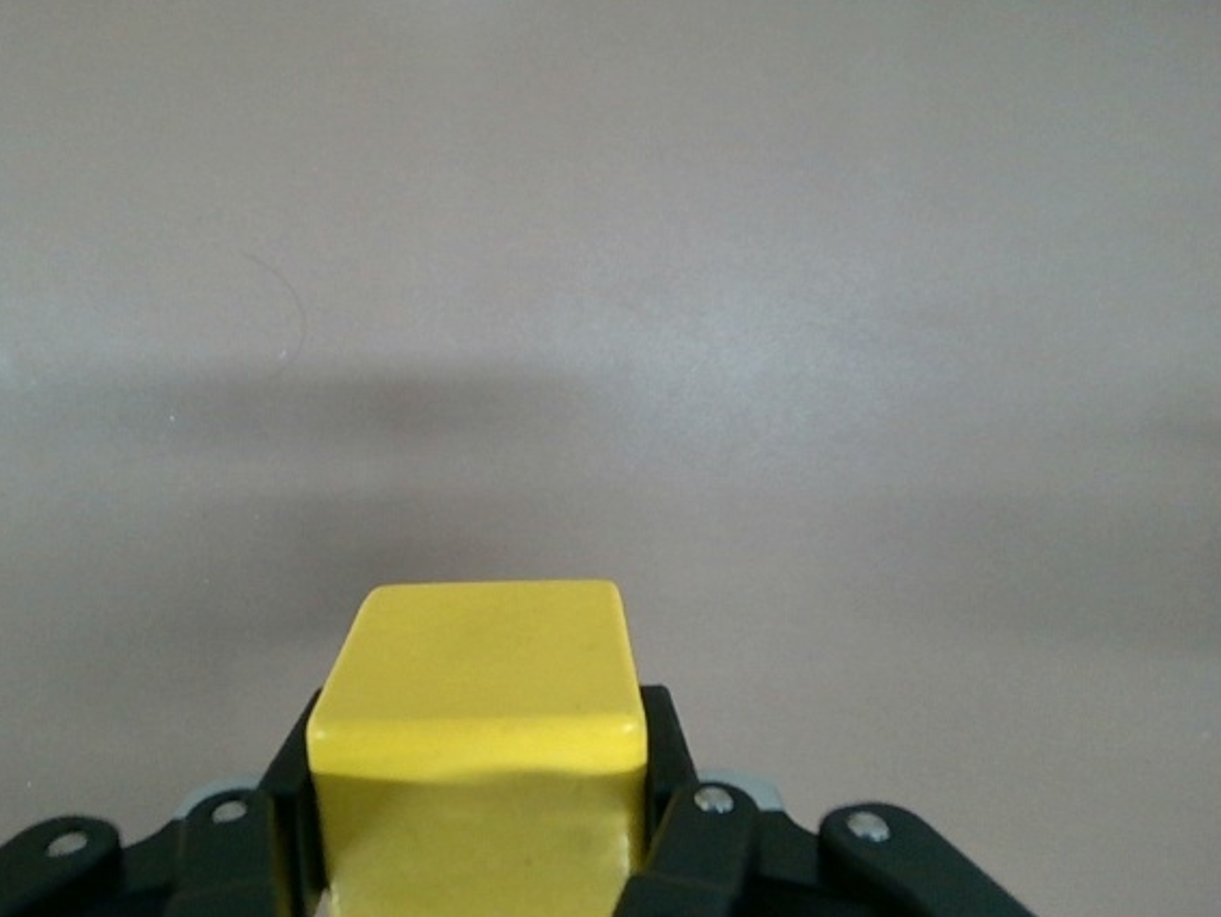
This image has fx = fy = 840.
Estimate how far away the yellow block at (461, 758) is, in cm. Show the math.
Actual span ≈ 4.8 cm
Endpoints: (309, 758), (643, 758)
Span in the image = 643 - 309 = 334 px
Distance from the camera = focal length · actual span / span in the image = 840 · 4.8 / 334 = 12.1 cm
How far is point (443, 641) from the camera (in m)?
0.141
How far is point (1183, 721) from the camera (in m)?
0.369
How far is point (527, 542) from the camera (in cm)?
37.4
